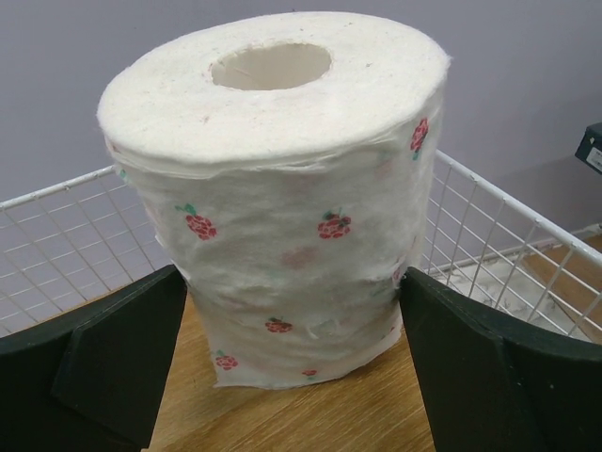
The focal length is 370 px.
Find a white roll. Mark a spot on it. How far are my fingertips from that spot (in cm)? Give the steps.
Where the fingertips would meet: at (287, 277), depth ≈ 14.9 cm
White roll: at (273, 138), depth ≈ 8.1 cm
Ahead = object depth - fingertip depth = 8.1 - 14.9 = -6.8 cm
Right of the fingertips ≈ 0.0 cm
Down from the fingertips ≈ -3.9 cm
Distance = sqrt(ahead^2 + right^2 + down^2) = sqrt((-6.8)^2 + 0.0^2 + (-3.9)^2) = 7.8 cm
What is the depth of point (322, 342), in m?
0.134
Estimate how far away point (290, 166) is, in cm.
7.9
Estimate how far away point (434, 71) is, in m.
0.096
